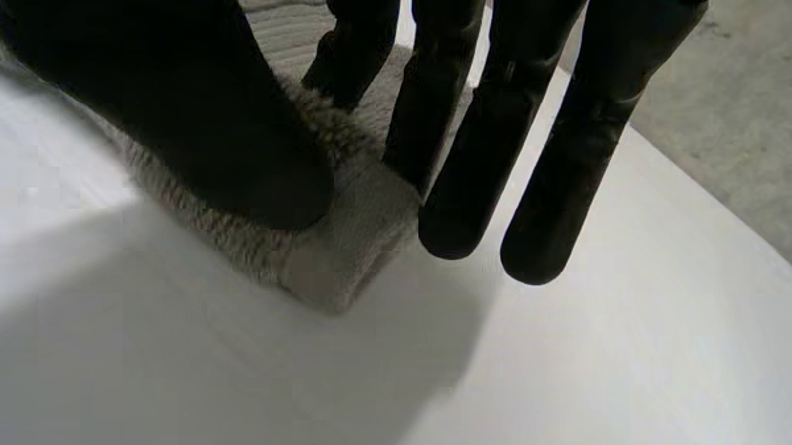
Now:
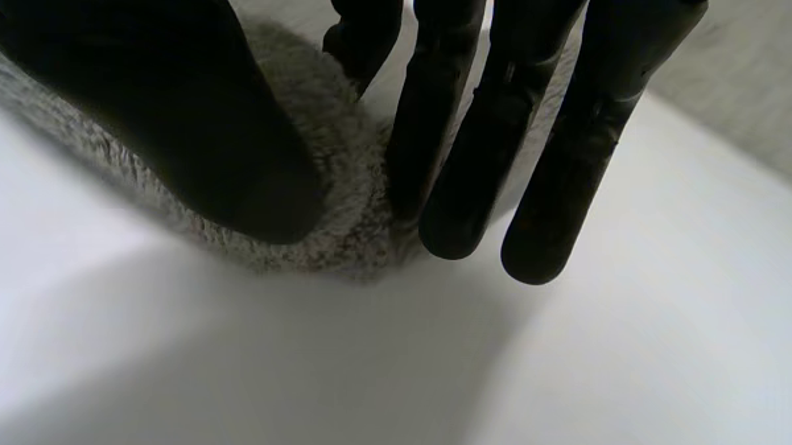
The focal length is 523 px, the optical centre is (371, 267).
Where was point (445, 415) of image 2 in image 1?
[191, 271]
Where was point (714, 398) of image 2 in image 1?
[478, 264]
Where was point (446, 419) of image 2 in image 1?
[192, 275]
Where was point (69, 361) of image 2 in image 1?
out of view
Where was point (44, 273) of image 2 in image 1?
out of view
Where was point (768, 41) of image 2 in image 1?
out of view
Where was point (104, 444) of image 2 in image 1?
out of view
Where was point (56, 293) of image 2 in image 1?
out of view
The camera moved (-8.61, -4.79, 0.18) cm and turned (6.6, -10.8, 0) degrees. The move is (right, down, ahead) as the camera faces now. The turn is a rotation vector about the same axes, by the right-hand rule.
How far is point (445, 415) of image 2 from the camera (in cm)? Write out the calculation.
Same point in image 1: (191, 271)
Lens distortion: small
Without the rotation = (191, 271) rotated by (-6.6, 10.8, 0) degrees = (295, 330)
Parallax in x = 295 - 445 = -150 px
Pixels from centre = 295 - 371 = -76 px
Depth = (focal length × move right - pixels from centre × move ahead) / parallax = (523 × (-8.61) - (-76) × 0.18) / (-150) = (-4503.03 - (-13.68)) / (-150) = -4489.35 / (-150) = 29.9 cm
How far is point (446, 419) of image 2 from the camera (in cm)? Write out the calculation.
Same point in image 1: (192, 275)
Lens distortion: small
Without the rotation = (192, 275) rotated by (-6.6, 10.8, 0) degrees = (296, 334)
Parallax in x = 296 - 446 = -150 px
Pixels from centre = 296 - 371 = -75 px
Depth = (focal length × move right - pixels from centre × move ahead) / parallax = (523 × (-8.61) - (-75) × 0.18) / (-150) = (-4503.03 - (-13.5)) / (-150) = -4489.53 / (-150) = 29.9 cm
